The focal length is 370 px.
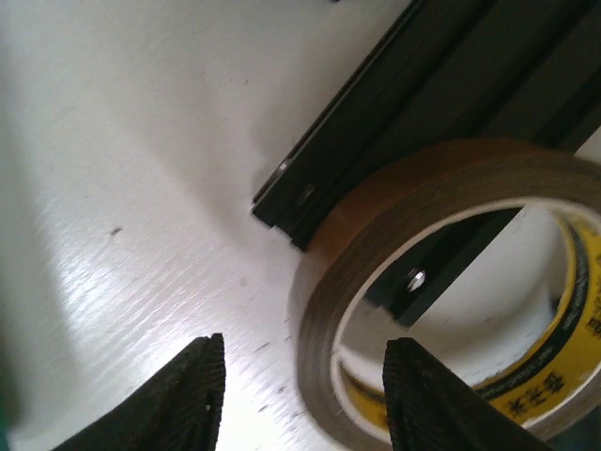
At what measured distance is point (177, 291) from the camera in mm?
124

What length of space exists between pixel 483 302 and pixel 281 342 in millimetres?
78

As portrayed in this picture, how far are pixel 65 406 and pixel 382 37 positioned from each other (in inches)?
6.54

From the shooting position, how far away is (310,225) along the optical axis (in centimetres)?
10.7

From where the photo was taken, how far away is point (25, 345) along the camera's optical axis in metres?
0.12

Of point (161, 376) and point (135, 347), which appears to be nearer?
point (161, 376)

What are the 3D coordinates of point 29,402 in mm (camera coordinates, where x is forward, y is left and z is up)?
(131, 100, -62)

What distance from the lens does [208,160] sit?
113 mm

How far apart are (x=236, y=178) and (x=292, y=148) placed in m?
0.02

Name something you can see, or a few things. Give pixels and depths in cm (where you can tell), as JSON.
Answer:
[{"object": "single tape roll", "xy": [376, 197]}, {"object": "black rail", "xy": [394, 113], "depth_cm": 10.0}]

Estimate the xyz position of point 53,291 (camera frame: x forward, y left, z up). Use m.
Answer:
(0.120, 0.083, -0.020)

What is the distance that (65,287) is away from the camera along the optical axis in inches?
4.71

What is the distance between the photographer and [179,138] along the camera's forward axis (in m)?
0.11

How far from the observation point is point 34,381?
0.421 feet

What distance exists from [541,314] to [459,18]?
11.5cm

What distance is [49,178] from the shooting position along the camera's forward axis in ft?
0.36

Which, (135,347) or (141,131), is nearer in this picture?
(141,131)

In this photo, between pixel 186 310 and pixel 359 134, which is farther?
pixel 186 310
